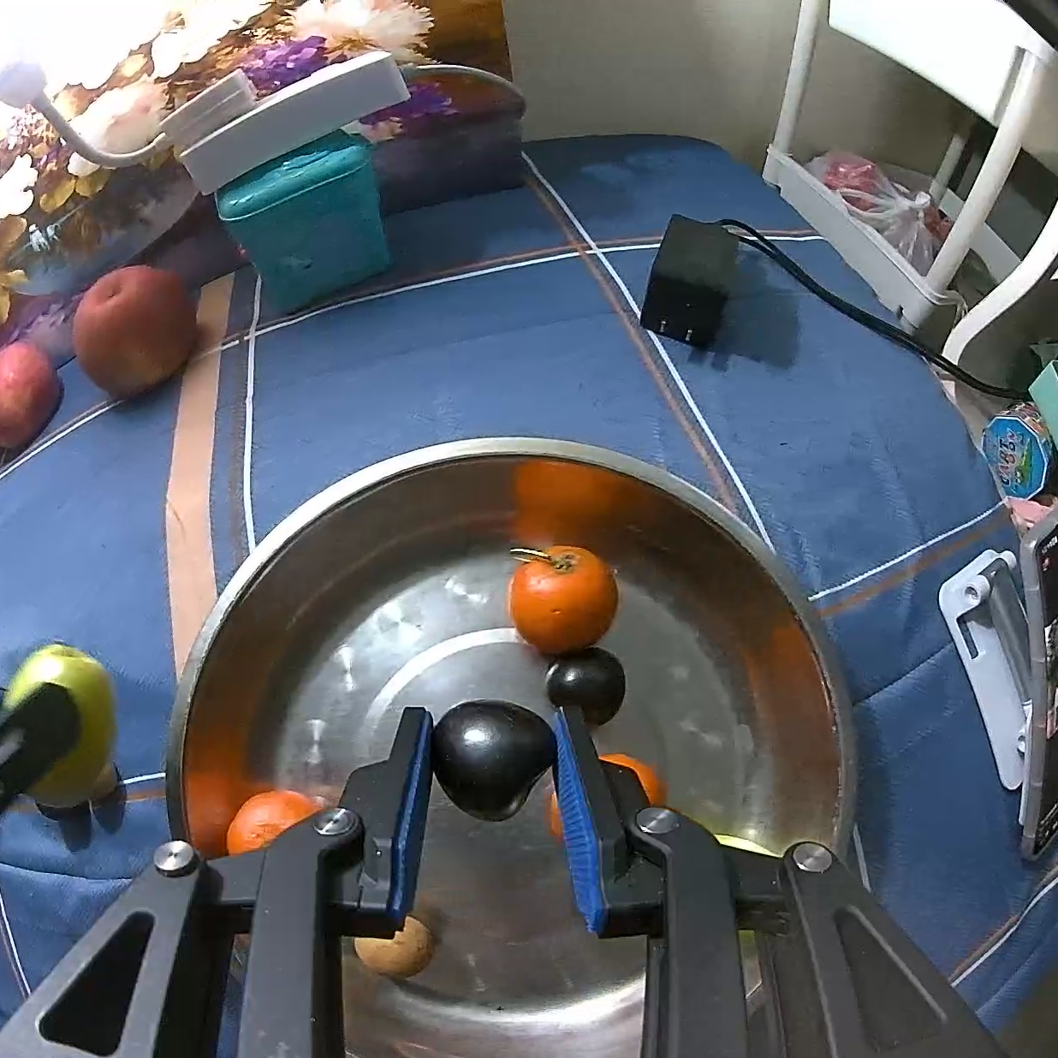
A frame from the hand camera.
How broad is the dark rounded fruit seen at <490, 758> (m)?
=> 0.026
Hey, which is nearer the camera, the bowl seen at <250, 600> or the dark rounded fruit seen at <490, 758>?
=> dark rounded fruit
